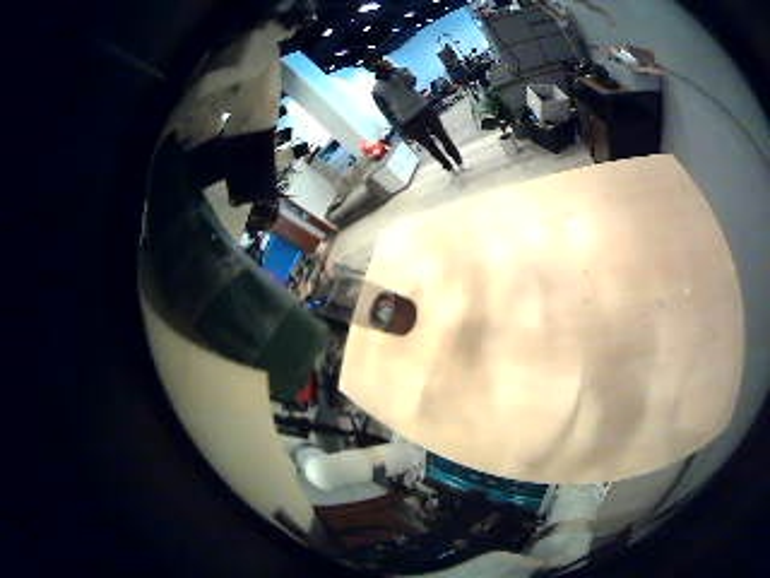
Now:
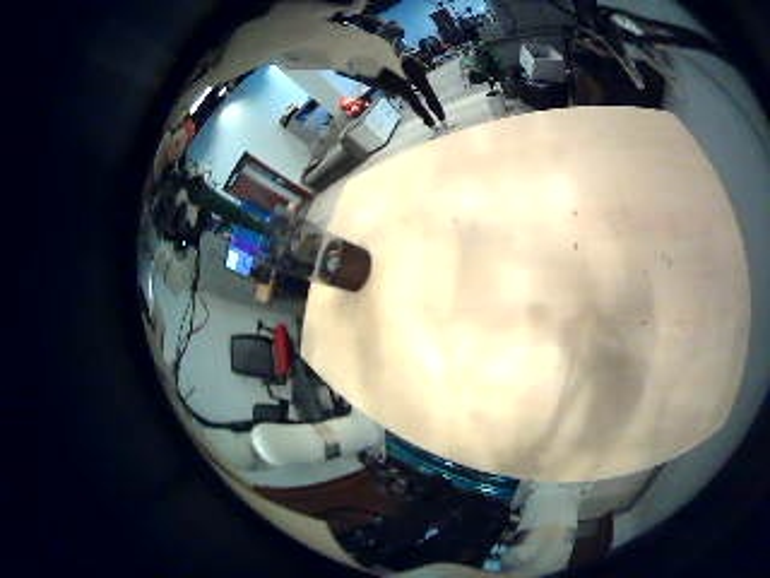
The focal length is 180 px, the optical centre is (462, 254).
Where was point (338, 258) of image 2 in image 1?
[390, 309]
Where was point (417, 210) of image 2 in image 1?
[452, 266]
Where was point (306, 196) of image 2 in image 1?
[331, 231]
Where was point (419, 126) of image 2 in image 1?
[438, 170]
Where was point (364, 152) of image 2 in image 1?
[387, 193]
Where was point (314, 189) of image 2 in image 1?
[337, 225]
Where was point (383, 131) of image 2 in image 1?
[404, 174]
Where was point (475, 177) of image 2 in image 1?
[500, 239]
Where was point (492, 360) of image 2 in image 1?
[519, 388]
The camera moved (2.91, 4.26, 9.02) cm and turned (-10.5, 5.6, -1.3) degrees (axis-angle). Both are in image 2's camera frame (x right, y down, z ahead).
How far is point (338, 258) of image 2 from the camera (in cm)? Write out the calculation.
Same point in image 1: (390, 309)
Lens distortion: too large to triangulate
Estimated depth ~ 33.1 cm
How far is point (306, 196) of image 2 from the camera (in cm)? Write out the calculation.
Same point in image 1: (331, 231)
Lens distortion: too large to triangulate
Estimated depth ~ 306.0 cm
